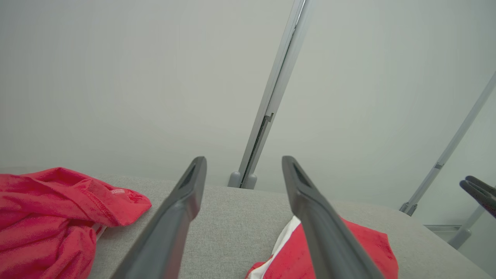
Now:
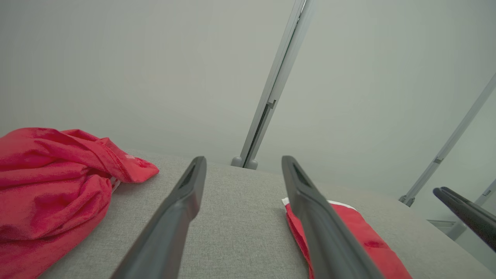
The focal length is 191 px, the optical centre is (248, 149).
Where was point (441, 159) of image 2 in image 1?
[441, 164]
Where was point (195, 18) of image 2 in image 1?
[187, 33]
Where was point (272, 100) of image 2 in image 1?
[270, 113]
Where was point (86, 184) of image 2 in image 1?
[65, 243]
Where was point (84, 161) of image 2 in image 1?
[63, 213]
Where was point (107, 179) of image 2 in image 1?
[91, 230]
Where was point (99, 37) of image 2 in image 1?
[88, 55]
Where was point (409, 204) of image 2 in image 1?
[411, 212]
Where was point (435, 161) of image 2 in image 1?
[436, 166]
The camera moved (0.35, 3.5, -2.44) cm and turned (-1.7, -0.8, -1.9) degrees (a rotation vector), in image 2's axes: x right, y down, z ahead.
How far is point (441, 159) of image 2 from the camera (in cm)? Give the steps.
Match in image 1: (441, 164)
Lens distortion: too large to triangulate
Depth ~ 98.8 cm
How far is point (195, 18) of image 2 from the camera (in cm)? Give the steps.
Match in image 1: (187, 33)
Lens distortion: small
Corrected for the turn = (187, 33) rotated by (1.7, 0.8, 1.9) degrees = (193, 24)
Disparity in y = 24 - 18 = 6 px, too small to triangulate
Depth ~ 54.1 cm
